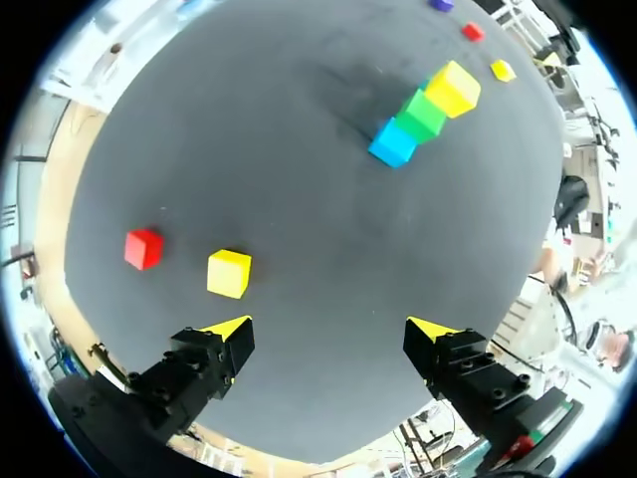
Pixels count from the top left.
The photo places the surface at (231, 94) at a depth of 15.3 centimeters.
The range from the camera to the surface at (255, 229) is 18.0 centimeters.
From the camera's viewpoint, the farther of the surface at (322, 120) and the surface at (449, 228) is the surface at (449, 228).
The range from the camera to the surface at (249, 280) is 18.7 centimeters.
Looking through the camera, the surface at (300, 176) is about 17.7 centimeters away.
